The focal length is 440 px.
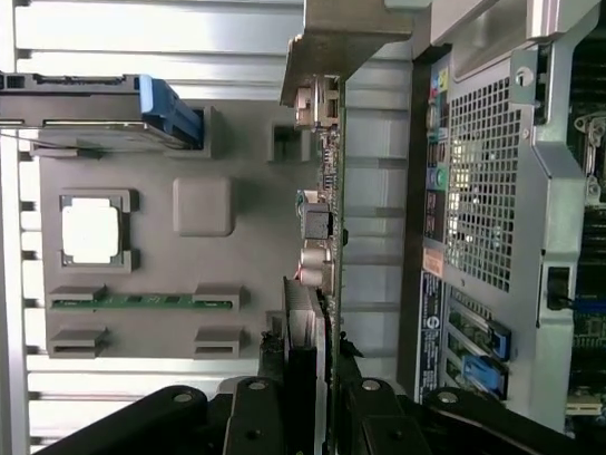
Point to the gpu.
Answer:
(321, 214)

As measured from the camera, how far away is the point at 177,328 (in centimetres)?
35.6

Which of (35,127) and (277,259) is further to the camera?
(277,259)

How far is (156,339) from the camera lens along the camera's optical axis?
14.02 inches

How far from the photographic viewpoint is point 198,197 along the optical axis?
0.21 meters

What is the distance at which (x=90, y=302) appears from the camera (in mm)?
327

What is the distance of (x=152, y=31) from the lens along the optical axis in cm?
33.6

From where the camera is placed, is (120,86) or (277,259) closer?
(120,86)

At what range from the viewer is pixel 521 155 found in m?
0.21

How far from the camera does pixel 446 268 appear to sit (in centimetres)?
30.8

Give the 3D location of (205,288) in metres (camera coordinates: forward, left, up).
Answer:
(0.350, 0.078, -0.049)

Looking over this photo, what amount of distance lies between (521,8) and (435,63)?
0.10m

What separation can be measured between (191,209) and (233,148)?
0.15 metres

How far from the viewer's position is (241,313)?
1.178ft

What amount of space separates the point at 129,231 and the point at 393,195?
21.5 cm

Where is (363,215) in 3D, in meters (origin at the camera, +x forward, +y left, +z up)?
(0.363, -0.050, 0.010)

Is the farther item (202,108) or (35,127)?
(202,108)

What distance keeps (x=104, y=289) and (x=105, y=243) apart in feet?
0.13
